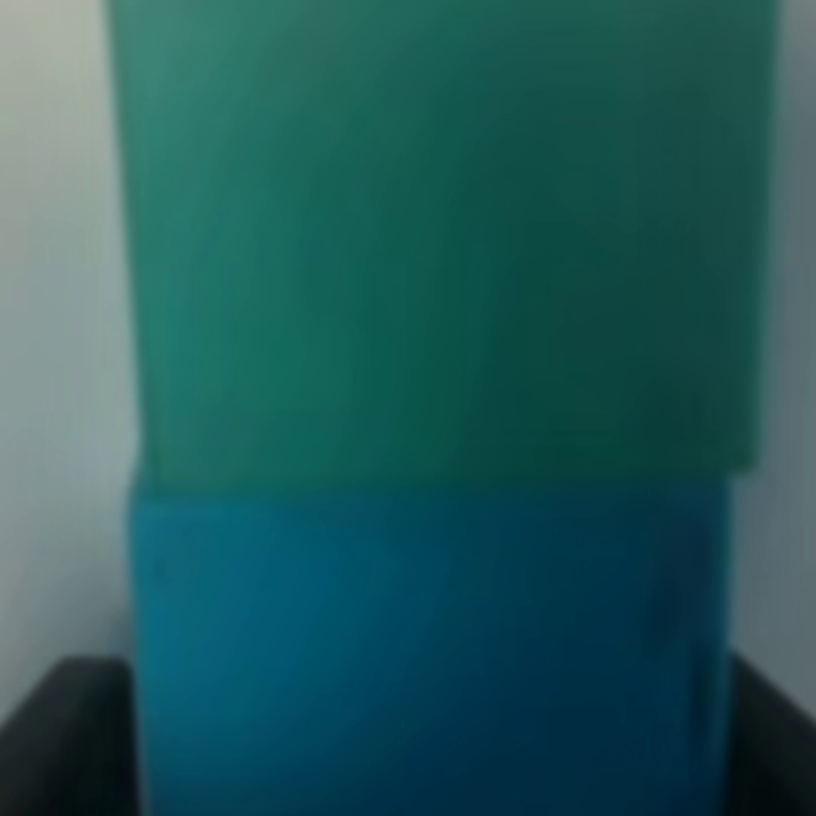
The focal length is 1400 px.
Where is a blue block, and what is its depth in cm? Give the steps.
Position in the image: (428, 710)
Opposite edges: (139, 707), (724, 707)
Apparent size = 724 - 139 = 585 px
True size ~ 4.8 cm
Depth = focal length * true size / apparent size = 1400 * 4.8 / 585 = 11.5 cm
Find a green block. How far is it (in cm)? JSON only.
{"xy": [444, 68], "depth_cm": 10.5}
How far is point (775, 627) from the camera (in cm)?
13.7
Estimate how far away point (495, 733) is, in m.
0.117
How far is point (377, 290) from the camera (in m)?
0.109
